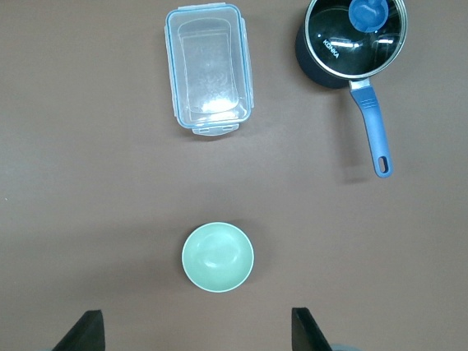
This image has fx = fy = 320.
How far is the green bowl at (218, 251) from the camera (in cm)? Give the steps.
Real span ≈ 13.7 cm
Edges: (182, 257), (253, 257)
Span in the image = 253 − 182 = 71 px
Distance = focal length × real span / span in the image = 320 × 13.7 / 71 = 61.7 cm
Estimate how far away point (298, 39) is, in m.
0.579
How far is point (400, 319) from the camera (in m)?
0.662
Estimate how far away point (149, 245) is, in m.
0.644
